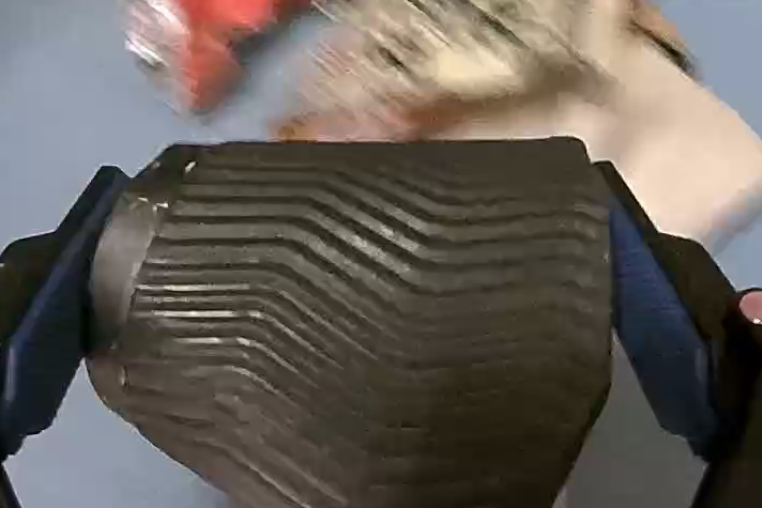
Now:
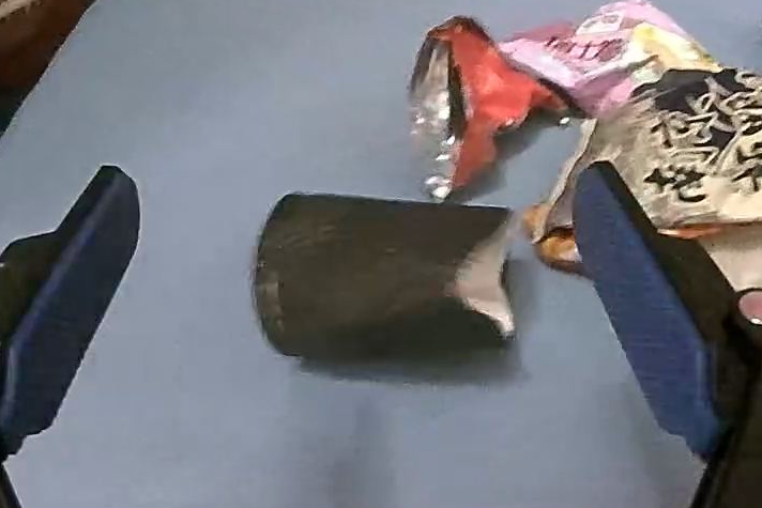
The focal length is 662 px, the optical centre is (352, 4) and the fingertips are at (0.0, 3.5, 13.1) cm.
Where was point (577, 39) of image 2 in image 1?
out of view
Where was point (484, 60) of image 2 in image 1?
out of view
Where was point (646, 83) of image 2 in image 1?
out of view
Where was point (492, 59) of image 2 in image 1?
out of view
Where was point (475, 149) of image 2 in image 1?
[208, 59]
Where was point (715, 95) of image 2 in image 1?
out of view
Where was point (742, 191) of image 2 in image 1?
[478, 58]
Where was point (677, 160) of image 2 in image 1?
[403, 31]
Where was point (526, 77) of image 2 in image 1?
out of view
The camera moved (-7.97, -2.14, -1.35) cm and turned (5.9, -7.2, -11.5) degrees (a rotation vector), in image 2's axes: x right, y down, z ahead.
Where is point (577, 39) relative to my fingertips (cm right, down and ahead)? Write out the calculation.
Same point in image 1: out of view, so can't triangulate
Depth ≈ 32.0 cm
Right of the camera ≈ 11.4 cm
Down from the camera ≈ 1.7 cm
From the fingertips = (right, down, depth) - fingertips = (11.4, 1.7, 32.0) - (0.0, 3.5, 13.1) = (11.4, -1.8, 18.9) cm
Would closing now pinch that exact spot? no
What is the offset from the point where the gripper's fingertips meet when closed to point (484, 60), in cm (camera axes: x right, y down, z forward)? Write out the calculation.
Same point in image 1: out of view, so can't triangulate
Depth ≈ 29.1 cm
Right of the camera = (x - centre x) × depth / focal length = (484 - 352) × 29.1 / 662 = 5.8 cm
Down from the camera = (y - centre y) × depth / focal length = (60 - 4) × 29.1 / 662 = 2.5 cm
From the fingertips = (right, down, depth) - fingertips = (5.8, 2.5, 29.1) - (0.0, 3.5, 13.1) = (5.8, -1.0, 16.0) cm
Would closing now pinch that exact spot? no
